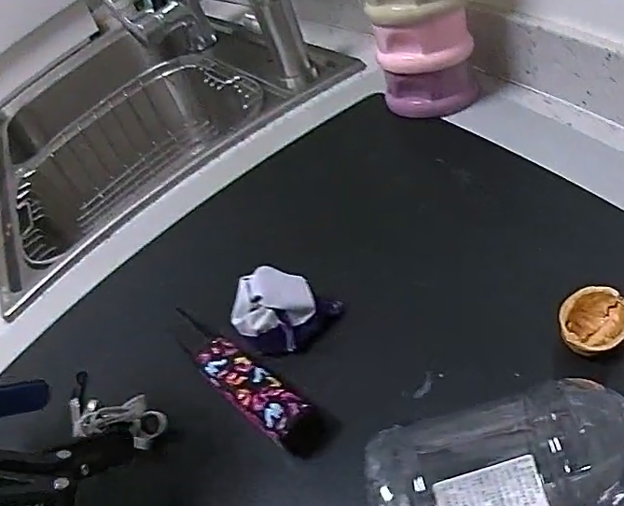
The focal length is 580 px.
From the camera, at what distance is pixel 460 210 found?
13.64 inches

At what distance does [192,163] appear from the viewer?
498mm

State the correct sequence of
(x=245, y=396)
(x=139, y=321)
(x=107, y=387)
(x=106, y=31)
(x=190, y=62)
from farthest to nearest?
(x=106, y=31) > (x=190, y=62) > (x=139, y=321) > (x=107, y=387) > (x=245, y=396)

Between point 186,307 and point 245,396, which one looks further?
point 186,307

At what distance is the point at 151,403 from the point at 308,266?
12.6cm

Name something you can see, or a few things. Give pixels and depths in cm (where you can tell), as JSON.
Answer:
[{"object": "walnut shell", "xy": [596, 319], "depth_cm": 24.3}, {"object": "lanyard", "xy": [116, 415], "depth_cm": 30.9}, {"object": "clear plastic bottle", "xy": [525, 474]}]

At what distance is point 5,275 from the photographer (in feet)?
1.665

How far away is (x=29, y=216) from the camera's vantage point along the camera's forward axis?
1.993ft

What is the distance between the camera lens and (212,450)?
284 mm

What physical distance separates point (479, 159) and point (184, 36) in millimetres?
534

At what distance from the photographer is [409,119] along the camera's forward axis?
44.1 cm

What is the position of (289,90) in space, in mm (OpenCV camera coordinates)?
(-28, -161, 556)

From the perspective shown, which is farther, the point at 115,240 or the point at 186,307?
the point at 115,240

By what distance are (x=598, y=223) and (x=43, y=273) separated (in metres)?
0.440

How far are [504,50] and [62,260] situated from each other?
1.317 feet

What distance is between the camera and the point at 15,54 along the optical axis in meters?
0.999

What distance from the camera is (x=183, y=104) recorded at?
0.761 metres

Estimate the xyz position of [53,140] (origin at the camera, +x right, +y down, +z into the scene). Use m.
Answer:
(-0.370, -0.171, 0.746)
